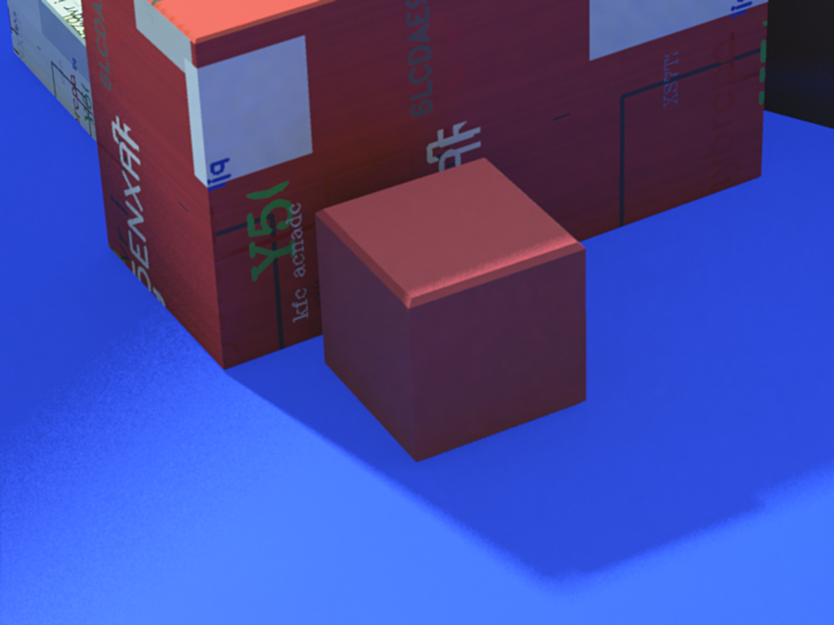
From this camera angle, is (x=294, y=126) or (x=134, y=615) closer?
(x=134, y=615)

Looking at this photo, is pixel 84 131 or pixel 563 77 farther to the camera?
pixel 84 131

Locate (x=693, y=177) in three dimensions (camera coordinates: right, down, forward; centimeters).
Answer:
(7.1, -3.5, 75.8)

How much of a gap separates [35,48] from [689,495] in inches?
10.14

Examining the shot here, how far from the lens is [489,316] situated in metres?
0.663

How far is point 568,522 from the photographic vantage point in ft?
2.153

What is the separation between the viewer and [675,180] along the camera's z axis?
2.479 ft

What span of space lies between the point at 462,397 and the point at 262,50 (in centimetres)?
9.1

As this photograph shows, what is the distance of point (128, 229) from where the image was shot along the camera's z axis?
73.6cm

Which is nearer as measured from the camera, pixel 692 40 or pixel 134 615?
pixel 134 615

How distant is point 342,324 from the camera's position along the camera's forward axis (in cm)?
68.9

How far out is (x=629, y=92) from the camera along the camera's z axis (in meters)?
0.732

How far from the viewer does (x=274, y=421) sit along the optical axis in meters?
0.691

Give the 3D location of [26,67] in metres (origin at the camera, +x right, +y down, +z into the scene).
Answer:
(-0.111, -0.070, 0.834)

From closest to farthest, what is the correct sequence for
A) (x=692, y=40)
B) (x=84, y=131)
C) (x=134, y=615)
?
(x=134, y=615)
(x=692, y=40)
(x=84, y=131)

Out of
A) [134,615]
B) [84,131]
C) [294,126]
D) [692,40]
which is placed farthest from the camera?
[84,131]

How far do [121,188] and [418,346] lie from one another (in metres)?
0.111

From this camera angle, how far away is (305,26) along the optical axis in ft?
2.198

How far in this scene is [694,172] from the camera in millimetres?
758

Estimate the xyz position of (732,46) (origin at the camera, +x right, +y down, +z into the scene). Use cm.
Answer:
(8.0, -6.7, 74.3)

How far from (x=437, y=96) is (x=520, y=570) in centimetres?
12.4

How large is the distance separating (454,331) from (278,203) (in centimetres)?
6.0
